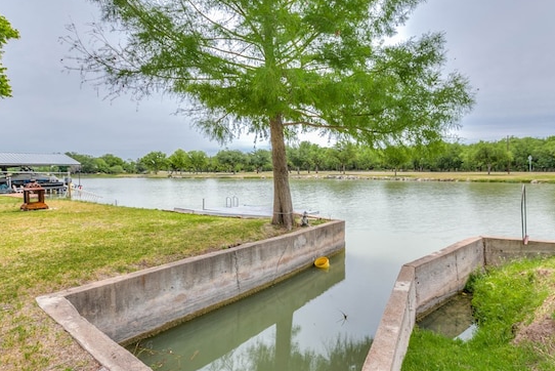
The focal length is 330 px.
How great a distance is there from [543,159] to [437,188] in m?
36.5

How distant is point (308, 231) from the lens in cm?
836

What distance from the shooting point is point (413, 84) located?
24.4 feet

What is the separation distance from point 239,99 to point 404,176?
52746 millimetres

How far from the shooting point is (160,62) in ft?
21.8

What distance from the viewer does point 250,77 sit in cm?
670

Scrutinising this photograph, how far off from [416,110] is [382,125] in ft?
2.57

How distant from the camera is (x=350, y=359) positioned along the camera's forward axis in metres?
4.55

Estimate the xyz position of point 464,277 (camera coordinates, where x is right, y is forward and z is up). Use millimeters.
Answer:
(3760, 6601, -1839)

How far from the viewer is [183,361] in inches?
175

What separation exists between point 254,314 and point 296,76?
447 centimetres

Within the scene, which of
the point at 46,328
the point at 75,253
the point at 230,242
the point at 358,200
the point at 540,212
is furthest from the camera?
the point at 358,200

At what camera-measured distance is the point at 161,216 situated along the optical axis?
1117cm

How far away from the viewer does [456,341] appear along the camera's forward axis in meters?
4.41

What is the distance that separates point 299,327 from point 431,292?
238 cm

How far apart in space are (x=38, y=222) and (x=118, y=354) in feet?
27.0

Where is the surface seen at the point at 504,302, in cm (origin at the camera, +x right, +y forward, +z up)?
(350, 508, -181)

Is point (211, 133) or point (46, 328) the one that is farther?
point (211, 133)

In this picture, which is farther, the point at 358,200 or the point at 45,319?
the point at 358,200

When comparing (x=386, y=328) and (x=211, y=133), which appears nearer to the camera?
(x=386, y=328)

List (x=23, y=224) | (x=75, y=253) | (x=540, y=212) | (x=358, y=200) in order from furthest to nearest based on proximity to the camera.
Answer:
1. (x=358, y=200)
2. (x=540, y=212)
3. (x=23, y=224)
4. (x=75, y=253)

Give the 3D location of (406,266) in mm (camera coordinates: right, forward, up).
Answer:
(2110, 5378, -1333)

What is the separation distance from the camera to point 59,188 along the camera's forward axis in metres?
23.5
